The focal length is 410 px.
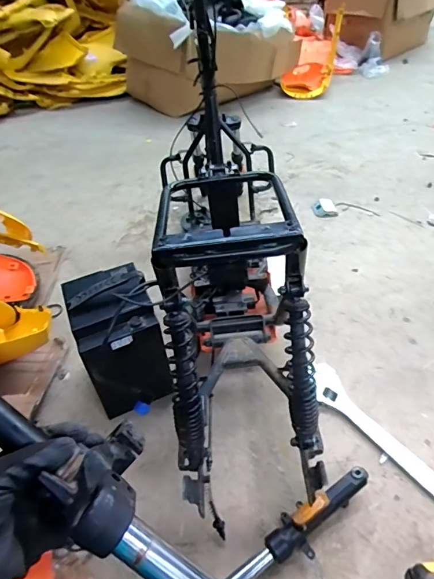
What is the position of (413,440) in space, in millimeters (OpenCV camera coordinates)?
(401, 305, 844)

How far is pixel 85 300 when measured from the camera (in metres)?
0.768

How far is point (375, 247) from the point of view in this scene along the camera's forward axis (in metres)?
1.288

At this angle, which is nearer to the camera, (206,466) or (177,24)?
(206,466)

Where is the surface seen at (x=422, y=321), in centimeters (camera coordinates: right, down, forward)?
(53.5, 8.2, 105.5)

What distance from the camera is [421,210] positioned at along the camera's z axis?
54.98 inches

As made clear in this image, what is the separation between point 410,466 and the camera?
0.798 metres

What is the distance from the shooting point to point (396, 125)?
6.318 ft

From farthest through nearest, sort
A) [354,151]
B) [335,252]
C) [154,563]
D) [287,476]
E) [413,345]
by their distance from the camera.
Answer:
[354,151] > [335,252] > [413,345] > [287,476] > [154,563]

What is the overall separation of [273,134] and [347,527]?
1.564 metres

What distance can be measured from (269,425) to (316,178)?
1.055m

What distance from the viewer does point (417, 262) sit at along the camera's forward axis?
121.5 cm

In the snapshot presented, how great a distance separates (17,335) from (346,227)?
103.6 centimetres

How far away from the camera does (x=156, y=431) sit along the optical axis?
34.40 inches

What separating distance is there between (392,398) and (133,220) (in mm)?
979

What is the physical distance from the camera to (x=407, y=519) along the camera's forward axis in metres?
0.737

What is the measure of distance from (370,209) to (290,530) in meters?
1.079

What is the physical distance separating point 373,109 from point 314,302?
4.768 ft

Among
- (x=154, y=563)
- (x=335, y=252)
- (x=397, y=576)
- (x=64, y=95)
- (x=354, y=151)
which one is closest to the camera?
(x=154, y=563)

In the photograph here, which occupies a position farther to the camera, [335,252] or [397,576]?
[335,252]

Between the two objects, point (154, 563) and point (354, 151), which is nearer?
point (154, 563)

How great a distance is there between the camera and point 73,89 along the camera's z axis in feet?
6.732

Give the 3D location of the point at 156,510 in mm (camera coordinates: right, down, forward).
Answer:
(-109, 399, 778)
